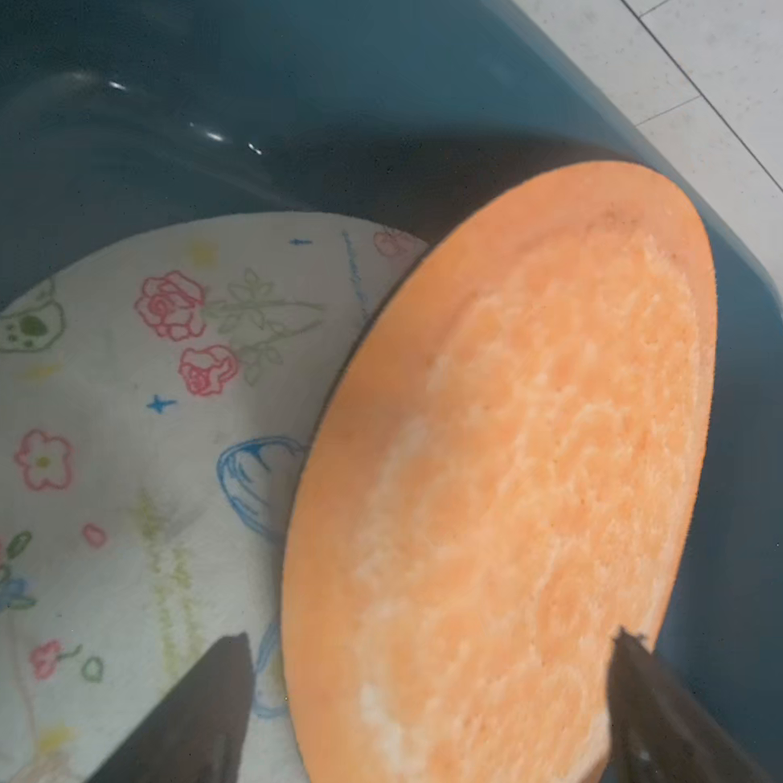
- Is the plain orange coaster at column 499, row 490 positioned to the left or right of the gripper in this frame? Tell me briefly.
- right
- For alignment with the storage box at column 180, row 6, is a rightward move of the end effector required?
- nope
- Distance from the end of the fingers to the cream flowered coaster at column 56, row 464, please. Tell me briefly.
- 83 mm away.
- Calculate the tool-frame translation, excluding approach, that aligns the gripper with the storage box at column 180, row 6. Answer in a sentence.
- Shift 52 mm left and 95 mm up.
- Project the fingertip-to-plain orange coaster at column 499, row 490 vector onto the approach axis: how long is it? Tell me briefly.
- 45 mm forward.
